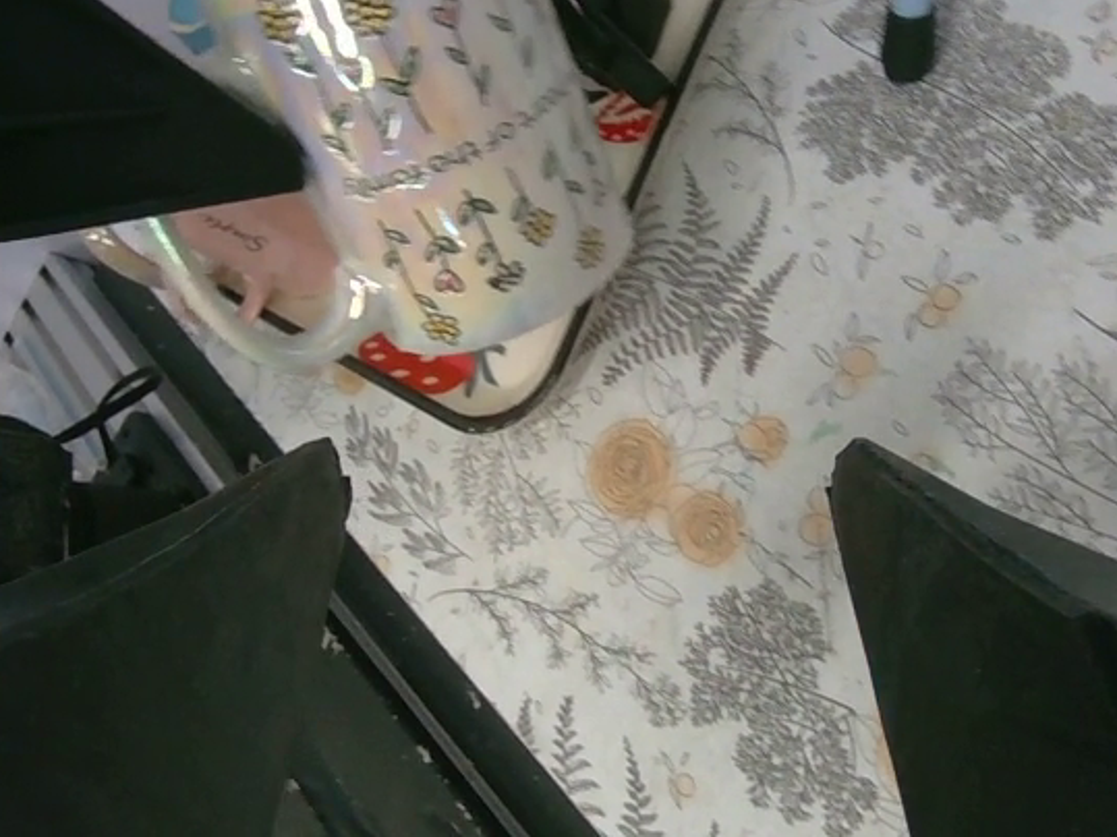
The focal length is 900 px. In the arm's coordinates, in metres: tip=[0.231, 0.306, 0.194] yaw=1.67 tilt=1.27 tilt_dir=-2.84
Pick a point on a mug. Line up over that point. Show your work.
Mug: at (378, 3)
Going straight down, the gripper lands at: (897, 555)
Offset right in the picture: about -0.053 m
Offset up in the picture: about 0.113 m
Picture right, in the arm's axes = (cos(yaw), sin(yaw)) = (cos(1.67), sin(1.67)) = (-0.099, 0.995)
Picture up, in the arm's axes = (-sin(yaw), cos(yaw)) = (-0.995, -0.099)
Move = offset right * picture right + offset up * picture up = -0.053 * (-0.099, 0.995) + 0.113 * (-0.995, -0.099) = (-0.107, -0.064) m
New position = tip + move = (0.231, 0.306) + (-0.107, -0.064) = (0.124, 0.242) m
Length of the move = sqrt((-0.107)^2 + (-0.064)^2) = 0.125 m
Lined up before moving (within 0.02 m)? 0.125 >= 0.02, so no
